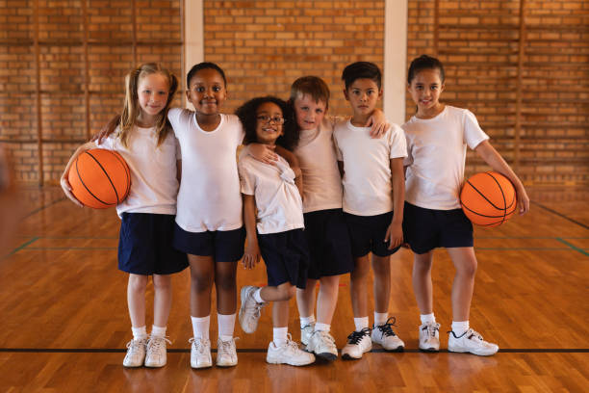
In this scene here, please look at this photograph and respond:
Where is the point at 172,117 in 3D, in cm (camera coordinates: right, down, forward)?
(-50, -32, 247)

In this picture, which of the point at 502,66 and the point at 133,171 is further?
the point at 502,66

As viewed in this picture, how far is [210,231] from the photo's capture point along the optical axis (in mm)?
2438

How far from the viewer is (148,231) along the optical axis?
96.7 inches

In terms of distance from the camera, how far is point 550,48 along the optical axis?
8391 mm

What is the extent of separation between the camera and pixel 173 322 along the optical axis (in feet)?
10.1

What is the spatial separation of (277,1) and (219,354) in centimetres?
663

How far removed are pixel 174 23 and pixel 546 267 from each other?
6.03 meters

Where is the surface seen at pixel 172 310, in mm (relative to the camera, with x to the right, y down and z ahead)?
(-658, 616, 3270)

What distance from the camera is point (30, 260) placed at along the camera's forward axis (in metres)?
4.36

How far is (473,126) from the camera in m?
2.64

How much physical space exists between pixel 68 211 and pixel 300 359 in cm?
462

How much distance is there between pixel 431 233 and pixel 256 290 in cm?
81

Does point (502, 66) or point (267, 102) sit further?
point (502, 66)

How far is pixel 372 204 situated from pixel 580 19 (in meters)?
7.27

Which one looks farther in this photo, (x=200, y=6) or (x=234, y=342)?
(x=200, y=6)

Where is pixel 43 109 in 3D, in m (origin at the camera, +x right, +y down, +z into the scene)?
(-3.48, -1.21, 8.41)

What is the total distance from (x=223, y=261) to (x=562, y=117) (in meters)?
7.39

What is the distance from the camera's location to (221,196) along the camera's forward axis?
239 cm

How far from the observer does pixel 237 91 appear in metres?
8.44

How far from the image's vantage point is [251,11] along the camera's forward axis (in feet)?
27.2
